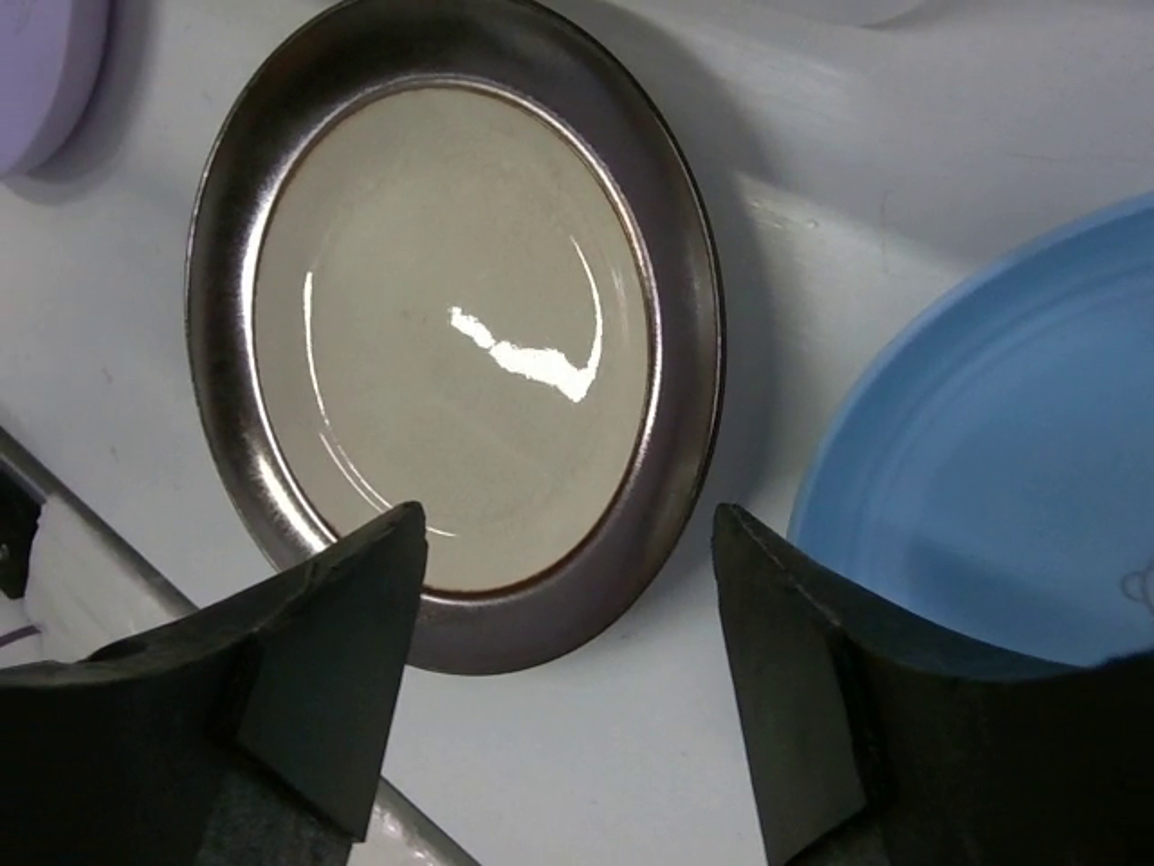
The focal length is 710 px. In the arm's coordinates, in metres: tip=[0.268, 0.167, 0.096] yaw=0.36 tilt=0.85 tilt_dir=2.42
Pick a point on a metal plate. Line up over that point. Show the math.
Metal plate: at (370, 49)
Going straight down, the gripper lands at: (669, 470)
Error right in the picture ≈ -0.102 m
Error up in the picture ≈ 0.128 m
Picture right, in the arm's axes = (cos(yaw), sin(yaw)) = (cos(0.36), sin(0.36)) = (0.936, 0.352)
Picture up, in the arm's axes = (-sin(yaw), cos(yaw)) = (-0.352, 0.936)
Move = error right × picture right + error up × picture up = -0.102 × (0.936, 0.352) + 0.128 × (-0.352, 0.936) = (-0.141, 0.084) m
New position = tip + move = (0.268, 0.167) + (-0.141, 0.084) = (0.127, 0.251) m
Length of the move = √((-0.141)² + 0.084²) = 0.164 m
Lined up before the move (within 0.02 m)? 0.164 ≥ 0.02, so no
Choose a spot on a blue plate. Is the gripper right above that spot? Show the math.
Blue plate: at (979, 486)
Going straight down, the gripper lands at: (669, 470)
Error right in the picture ≈ 0.077 m
Error up in the picture ≈ -0.001 m
Picture right, in the arm's axes = (cos(yaw), sin(yaw)) = (cos(0.36), sin(0.36)) = (0.936, 0.352)
Picture up, in the arm's axes = (-sin(yaw), cos(yaw)) = (-0.352, 0.936)
Move = error right × picture right + error up × picture up = 0.077 × (0.936, 0.352) + (-0.001) × (-0.352, 0.936) = (0.072, 0.026) m
New position = tip + move = (0.268, 0.167) + (0.072, 0.026) = (0.340, 0.193) m
Length of the move = √(0.072² + 0.026²) = 0.077 m
Lined up (within 0.02 m)? 0.077 ≥ 0.02, so no
